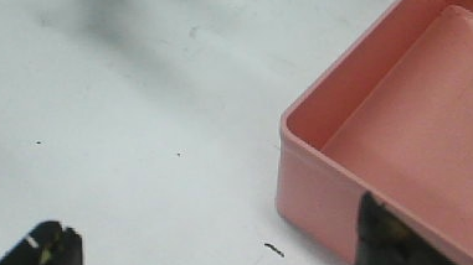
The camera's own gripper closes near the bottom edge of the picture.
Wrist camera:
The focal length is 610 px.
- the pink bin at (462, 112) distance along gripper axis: 0.37 meters
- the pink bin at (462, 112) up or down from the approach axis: down
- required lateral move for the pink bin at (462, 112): right
